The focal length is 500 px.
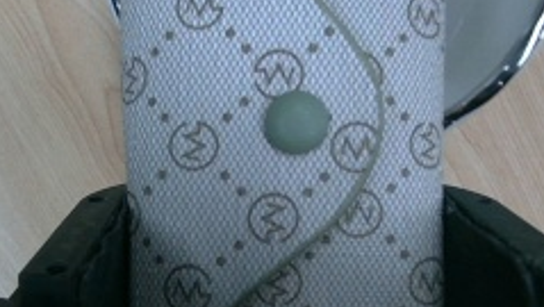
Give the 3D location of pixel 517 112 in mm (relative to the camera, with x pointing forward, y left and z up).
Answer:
(246, -117, 19)

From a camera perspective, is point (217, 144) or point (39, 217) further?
point (39, 217)

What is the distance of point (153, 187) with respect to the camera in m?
0.08

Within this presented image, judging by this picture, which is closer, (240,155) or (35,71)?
(240,155)

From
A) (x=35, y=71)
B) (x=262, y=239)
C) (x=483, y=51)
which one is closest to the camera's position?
(x=262, y=239)

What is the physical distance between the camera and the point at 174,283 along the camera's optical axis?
7.7cm

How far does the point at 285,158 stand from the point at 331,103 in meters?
0.01

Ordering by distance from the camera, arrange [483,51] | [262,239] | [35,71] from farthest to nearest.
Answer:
[35,71], [483,51], [262,239]

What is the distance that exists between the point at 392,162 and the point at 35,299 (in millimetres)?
55

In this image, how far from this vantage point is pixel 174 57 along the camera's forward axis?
0.07 metres

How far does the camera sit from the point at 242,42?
0.246 feet

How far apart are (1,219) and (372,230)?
188mm

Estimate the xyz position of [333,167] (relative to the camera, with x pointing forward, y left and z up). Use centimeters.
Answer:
(7.5, -0.9, -0.2)

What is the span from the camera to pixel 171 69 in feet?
0.25

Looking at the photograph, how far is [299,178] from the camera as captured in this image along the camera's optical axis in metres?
0.07

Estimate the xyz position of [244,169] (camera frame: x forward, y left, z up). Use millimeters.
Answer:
(75, 4, -2)

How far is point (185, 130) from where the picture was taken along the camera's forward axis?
7.5 cm

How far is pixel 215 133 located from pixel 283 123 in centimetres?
1.0

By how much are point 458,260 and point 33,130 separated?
0.612 feet

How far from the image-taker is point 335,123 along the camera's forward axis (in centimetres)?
7.5

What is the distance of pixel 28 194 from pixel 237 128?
0.557 feet

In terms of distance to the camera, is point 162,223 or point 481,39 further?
point 481,39

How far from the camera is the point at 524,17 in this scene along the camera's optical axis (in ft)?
0.43
